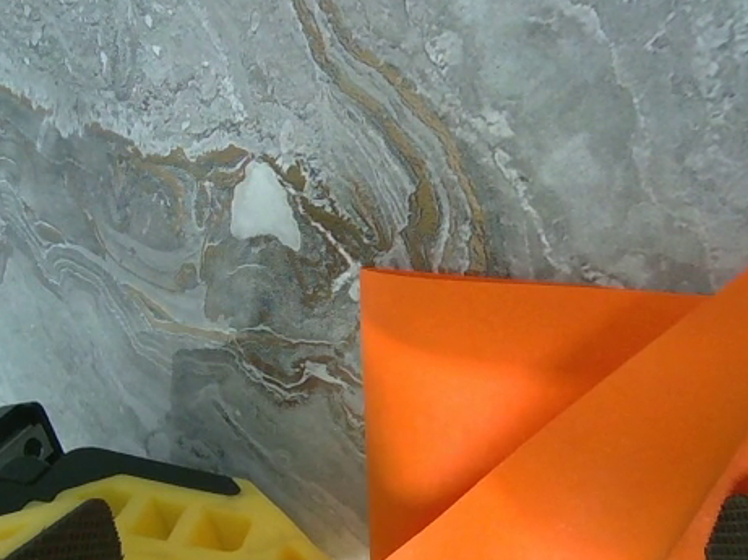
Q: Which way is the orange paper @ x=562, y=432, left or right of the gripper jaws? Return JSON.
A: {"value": "right"}
